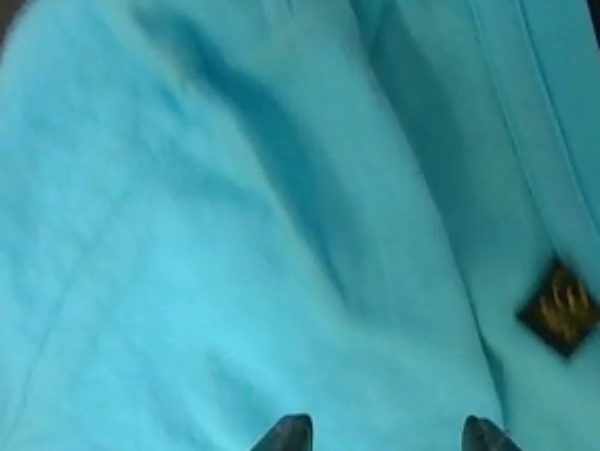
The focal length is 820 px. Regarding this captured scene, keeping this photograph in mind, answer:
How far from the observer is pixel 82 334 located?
0.214 metres

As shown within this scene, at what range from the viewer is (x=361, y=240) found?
0.184 meters

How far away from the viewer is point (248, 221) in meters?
0.191

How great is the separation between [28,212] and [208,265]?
45mm

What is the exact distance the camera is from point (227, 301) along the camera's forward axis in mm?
198

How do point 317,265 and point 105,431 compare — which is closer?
point 317,265

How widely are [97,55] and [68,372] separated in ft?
0.293

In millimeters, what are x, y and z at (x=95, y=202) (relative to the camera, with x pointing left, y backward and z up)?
(47, -199, 5)

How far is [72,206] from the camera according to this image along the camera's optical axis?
20.1 cm

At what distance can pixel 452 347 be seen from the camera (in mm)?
183

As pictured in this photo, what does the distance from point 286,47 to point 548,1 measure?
0.177 ft

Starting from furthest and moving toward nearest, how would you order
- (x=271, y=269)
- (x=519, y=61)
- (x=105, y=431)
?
1. (x=105, y=431)
2. (x=271, y=269)
3. (x=519, y=61)

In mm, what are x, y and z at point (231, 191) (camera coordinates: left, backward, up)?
(15, -189, 7)

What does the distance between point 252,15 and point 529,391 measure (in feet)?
0.334

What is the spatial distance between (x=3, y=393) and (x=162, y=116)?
0.341ft

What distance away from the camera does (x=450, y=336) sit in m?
0.182

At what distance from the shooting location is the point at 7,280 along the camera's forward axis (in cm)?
21.4

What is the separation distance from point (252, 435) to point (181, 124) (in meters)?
0.078

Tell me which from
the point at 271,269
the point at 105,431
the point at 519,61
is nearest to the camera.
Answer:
the point at 519,61

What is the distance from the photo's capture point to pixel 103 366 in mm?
220

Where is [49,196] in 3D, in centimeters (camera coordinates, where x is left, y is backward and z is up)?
(5.8, -20.2, 0.6)

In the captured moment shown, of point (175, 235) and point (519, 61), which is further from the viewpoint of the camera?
point (175, 235)
